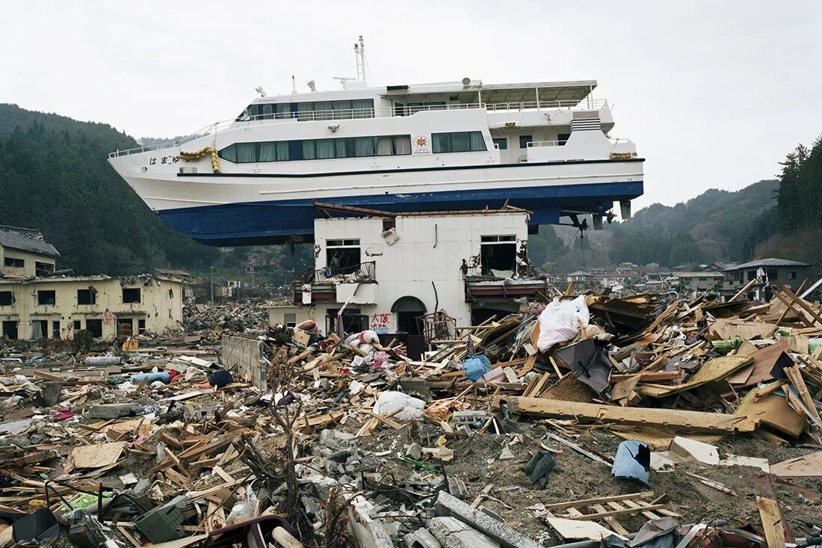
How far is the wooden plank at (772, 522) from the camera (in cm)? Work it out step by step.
Edges: (765, 497), (778, 547)
Actual span ~ 39.6 cm
Span in pixels = sqrt((778 - 765)**2 + (547 - 497)**2) = 52 px
Focal length ~ 610 px
Depth = focal length * actual span / span in pixels = 610 * 39.6 / 52 = 464.5 cm
